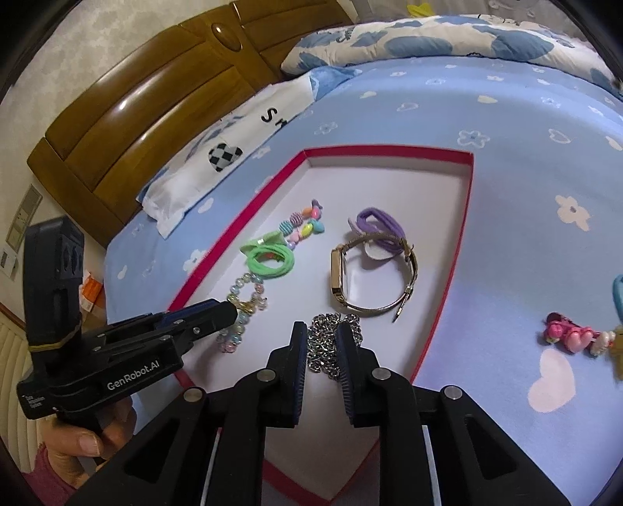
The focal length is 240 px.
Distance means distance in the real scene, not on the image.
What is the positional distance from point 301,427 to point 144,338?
10.7 centimetres

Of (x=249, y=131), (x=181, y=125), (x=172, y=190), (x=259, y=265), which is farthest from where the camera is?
(x=181, y=125)

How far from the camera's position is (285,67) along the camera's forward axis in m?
0.750

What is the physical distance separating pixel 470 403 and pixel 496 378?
0.066 m

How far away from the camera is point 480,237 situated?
15.0 cm

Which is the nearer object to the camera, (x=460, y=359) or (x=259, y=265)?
(x=460, y=359)

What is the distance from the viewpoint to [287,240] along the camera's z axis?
0.730ft

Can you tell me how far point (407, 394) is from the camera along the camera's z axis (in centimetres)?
6.5

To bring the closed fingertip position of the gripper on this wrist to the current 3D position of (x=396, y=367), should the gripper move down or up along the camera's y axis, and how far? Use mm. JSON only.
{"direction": "down", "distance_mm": 23}

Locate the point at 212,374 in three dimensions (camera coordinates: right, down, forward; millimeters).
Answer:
(-88, 91, 174)

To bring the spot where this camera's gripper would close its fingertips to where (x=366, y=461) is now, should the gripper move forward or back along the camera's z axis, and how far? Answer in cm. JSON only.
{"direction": "back", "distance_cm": 4.7}

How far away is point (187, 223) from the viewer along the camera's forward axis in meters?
0.386

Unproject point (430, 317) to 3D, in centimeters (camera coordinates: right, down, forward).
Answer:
(7.1, 3.1, 13.5)

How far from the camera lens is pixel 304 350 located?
10.1 cm

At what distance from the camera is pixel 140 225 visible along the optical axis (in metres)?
0.498

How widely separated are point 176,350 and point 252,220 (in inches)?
7.18

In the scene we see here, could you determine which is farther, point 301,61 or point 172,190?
point 301,61

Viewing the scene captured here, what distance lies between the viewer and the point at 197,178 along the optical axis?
0.430 metres

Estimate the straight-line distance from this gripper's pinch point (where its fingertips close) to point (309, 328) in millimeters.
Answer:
37

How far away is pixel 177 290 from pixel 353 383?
0.895ft

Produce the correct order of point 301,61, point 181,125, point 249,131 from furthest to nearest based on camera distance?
point 301,61 > point 181,125 > point 249,131

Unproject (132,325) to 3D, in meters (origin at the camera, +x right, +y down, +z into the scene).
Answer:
(-0.143, 0.046, 0.142)

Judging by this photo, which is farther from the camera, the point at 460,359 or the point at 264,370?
the point at 460,359

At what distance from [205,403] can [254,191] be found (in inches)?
12.76

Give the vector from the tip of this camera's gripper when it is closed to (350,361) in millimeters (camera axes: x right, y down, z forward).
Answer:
(12, 0, -42)

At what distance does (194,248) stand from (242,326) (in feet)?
0.612

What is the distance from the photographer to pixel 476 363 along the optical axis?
4.18 inches
